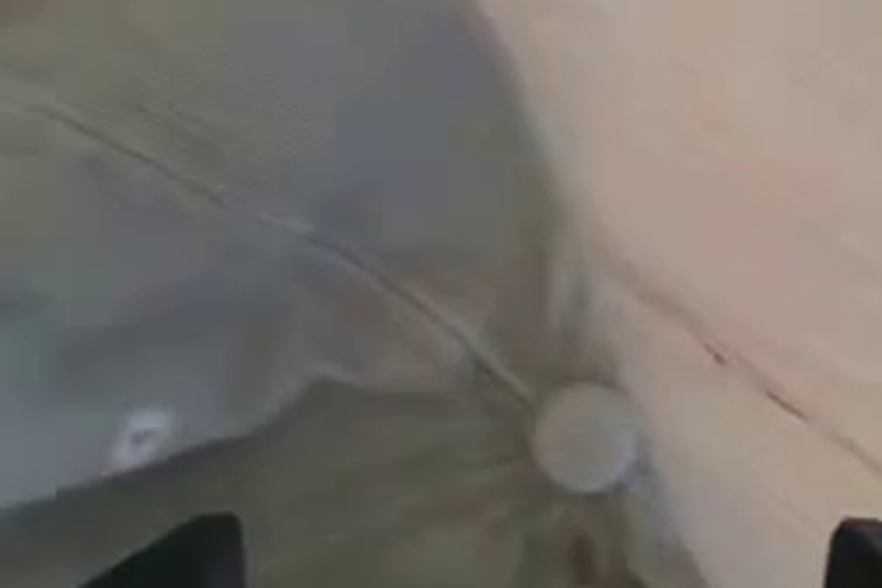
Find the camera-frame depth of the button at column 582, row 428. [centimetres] Around 17.4 centimetres.
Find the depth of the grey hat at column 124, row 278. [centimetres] Around 15.0 centimetres.
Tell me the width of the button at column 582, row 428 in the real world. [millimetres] Around 17 millimetres.
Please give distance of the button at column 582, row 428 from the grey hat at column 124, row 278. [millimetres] Around 71 millimetres.
